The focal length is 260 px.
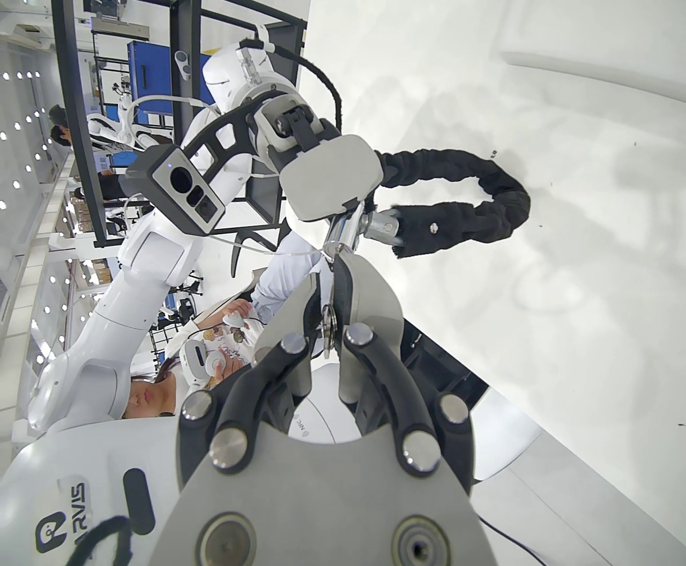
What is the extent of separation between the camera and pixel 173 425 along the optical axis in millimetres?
335

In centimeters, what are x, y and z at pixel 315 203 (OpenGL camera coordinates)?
(-1.0, 3.9, -14.5)

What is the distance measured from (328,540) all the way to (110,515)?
13.16 inches

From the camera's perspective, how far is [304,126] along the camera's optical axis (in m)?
0.160

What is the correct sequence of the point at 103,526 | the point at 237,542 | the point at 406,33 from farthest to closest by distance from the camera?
1. the point at 406,33
2. the point at 103,526
3. the point at 237,542

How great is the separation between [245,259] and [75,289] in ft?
14.652

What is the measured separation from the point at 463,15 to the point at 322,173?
0.367 metres

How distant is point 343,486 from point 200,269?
15.854ft

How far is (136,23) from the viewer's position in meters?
3.859

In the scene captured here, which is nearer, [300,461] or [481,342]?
[300,461]

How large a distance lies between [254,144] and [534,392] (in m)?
0.456

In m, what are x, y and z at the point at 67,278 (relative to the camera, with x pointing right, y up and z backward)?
(-5.027, -0.137, -4.584)

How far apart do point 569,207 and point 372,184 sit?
275 millimetres

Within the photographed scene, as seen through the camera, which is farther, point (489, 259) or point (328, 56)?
point (328, 56)

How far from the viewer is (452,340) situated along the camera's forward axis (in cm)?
40.9

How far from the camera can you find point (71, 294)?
4.623 metres

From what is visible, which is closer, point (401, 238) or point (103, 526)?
point (401, 238)

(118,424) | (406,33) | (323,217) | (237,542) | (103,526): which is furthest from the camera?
(406,33)

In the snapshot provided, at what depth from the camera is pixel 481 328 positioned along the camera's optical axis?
0.369 meters

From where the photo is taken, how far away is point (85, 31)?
352.6cm

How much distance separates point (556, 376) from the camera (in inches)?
11.89

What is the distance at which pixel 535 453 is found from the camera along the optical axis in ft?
2.831

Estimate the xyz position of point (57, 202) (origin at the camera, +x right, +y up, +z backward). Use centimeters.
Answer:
(-507.2, 128.7, -438.7)
